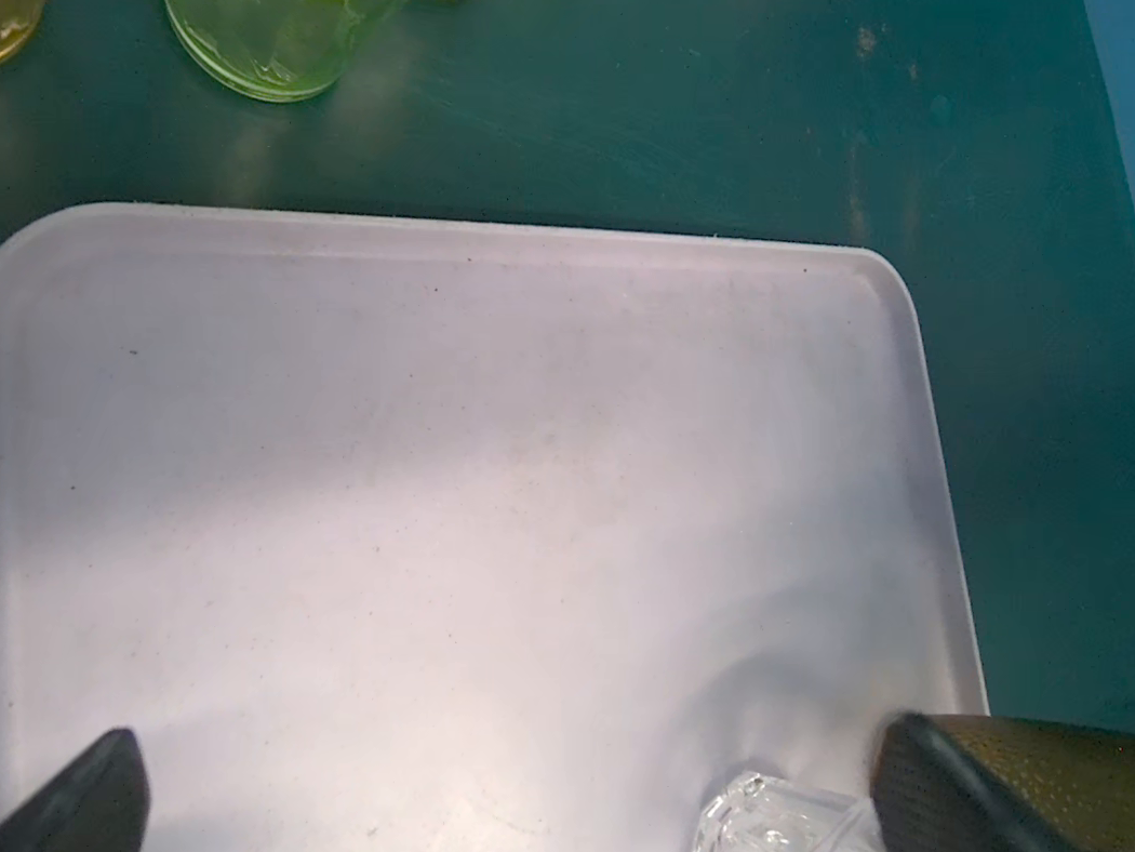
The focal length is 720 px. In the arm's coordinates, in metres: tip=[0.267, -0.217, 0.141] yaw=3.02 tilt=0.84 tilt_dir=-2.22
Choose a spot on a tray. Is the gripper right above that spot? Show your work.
Tray: pixel (477, 527)
Where the gripper would land: (278, 635)
Error right in the image: about 0.060 m
Error up in the image: about 0.026 m
Image right, in the arm's axes = (cos(yaw), sin(yaw)) = (cos(3.02), sin(3.02)) = (-0.993, 0.121)
Image up, in the arm's axes = (-sin(yaw), cos(yaw)) = (-0.121, -0.993)
Move = error right * image right + error up * image up = 0.060 * (-0.993, 0.121) + 0.026 * (-0.121, -0.993) = (-0.063, -0.019) m
Goal = tip + move = (0.267, -0.217) + (-0.063, -0.019) = (0.204, -0.236) m
Distance to move = sqrt((-0.063)^2 + (-0.019)^2) = 0.066 m
Lined up (within 0.02 m)? 0.066 >= 0.02, so no
